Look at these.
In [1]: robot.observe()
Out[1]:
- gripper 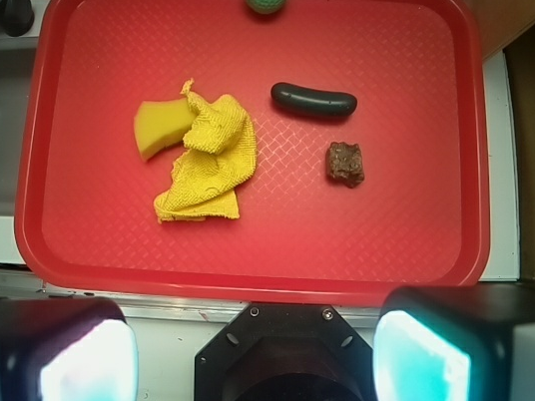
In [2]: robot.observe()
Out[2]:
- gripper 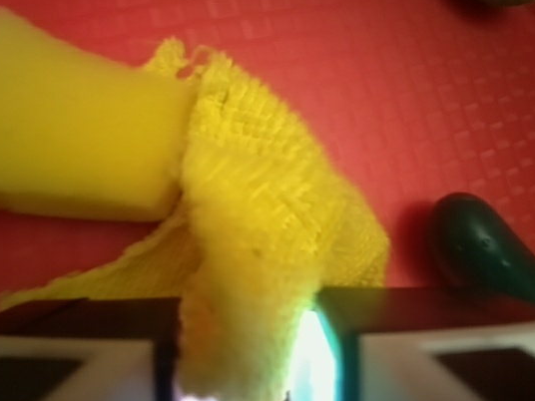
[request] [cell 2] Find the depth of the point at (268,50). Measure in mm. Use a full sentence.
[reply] The distance from the camera to the point at (268,50) is 93 mm.
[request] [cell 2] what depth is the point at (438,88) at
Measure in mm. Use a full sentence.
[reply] From the lens, the point at (438,88) is about 105 mm away.
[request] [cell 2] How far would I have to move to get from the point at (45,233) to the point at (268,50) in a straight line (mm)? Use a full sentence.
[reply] In the real scene, the point at (45,233) and the point at (268,50) are separated by 78 mm, point to point.
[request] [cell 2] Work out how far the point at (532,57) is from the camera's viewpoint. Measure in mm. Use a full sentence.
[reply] The point at (532,57) has a depth from the camera of 118 mm.
